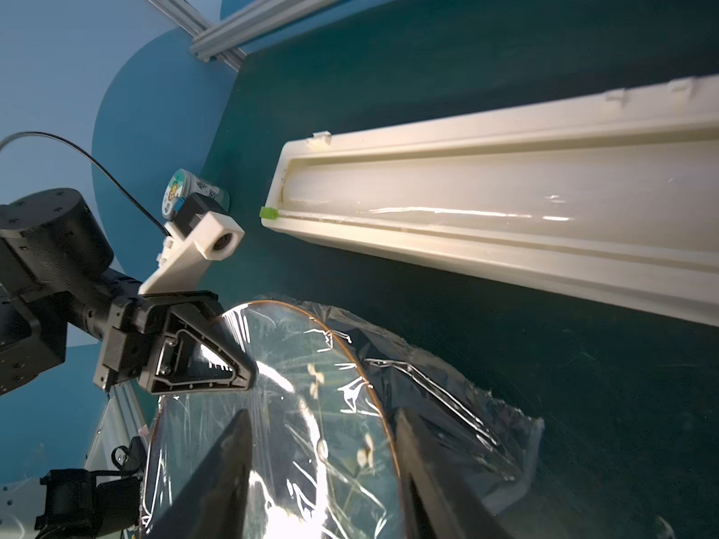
Compute the displacement from the fingertips to the long cream dispenser box at pixel (519, 213) in the end-effector frame. Measure in mm. A rough figure will do. 118 to the right / 32 up / 113 forward
Along the approach direction, how far is the grey-blue plate at pixel (295, 379) past the fingertips? Measure in mm. A rough figure will do. 68
How far do I need to slide sideways to line up with the grey-blue plate at pixel (295, 379)? Measure in mm. A rough figure will do. 13 to the left
